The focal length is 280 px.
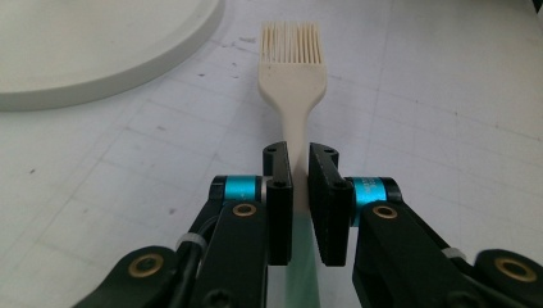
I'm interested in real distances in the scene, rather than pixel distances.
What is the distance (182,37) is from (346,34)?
0.368 feet

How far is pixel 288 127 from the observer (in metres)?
0.11

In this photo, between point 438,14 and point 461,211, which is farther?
point 438,14

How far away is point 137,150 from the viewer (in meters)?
0.13

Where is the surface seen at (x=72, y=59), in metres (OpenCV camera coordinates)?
(-0.104, -0.049, 0.144)

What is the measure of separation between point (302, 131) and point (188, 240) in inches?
2.39

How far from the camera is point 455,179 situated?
141 mm

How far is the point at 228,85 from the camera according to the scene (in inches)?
6.30

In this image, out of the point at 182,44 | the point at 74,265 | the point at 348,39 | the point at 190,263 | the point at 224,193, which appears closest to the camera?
the point at 190,263

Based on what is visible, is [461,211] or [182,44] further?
[182,44]

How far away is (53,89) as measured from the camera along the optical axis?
13.3 cm

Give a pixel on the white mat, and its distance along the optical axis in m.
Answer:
(448,116), 0.164 m

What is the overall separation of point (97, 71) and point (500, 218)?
0.21 meters

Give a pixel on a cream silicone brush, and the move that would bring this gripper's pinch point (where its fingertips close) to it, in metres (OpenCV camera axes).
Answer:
(291, 71), offset (-0.001, -0.045, 0.013)

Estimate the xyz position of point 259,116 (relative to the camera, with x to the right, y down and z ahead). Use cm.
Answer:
(-0.7, -2.0, 15.0)

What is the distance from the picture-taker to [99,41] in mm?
153

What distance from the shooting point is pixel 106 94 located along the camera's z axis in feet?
0.48

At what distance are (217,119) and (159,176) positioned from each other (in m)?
0.04

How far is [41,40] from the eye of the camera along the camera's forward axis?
0.489 feet
